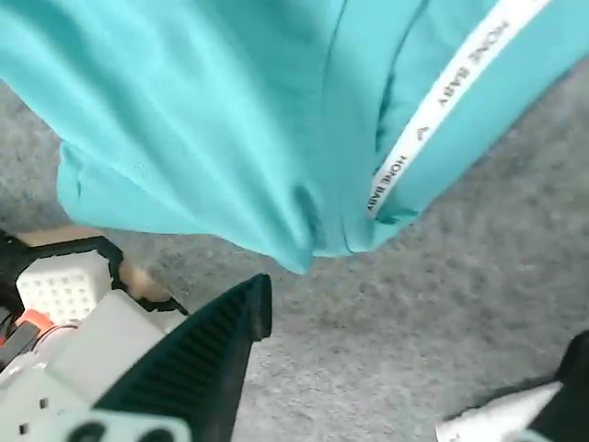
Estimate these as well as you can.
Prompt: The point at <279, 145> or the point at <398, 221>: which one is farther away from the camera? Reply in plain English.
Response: As for the point at <279, 145> and the point at <398, 221>, the farther away is the point at <398, 221>.

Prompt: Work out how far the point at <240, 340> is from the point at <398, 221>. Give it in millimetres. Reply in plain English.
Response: From the point at <240, 340> to the point at <398, 221> it is 80 mm.

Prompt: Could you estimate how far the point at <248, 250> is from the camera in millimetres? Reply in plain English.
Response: By my estimate, the point at <248, 250> is 200 mm from the camera.

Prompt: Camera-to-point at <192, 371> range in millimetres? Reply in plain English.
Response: Relative to the camera, the point at <192, 371> sits at a depth of 91 mm.

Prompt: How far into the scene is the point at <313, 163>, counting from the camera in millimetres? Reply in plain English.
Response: The distance from the camera to the point at <313, 163> is 140 mm.

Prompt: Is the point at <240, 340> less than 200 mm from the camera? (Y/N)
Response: Y

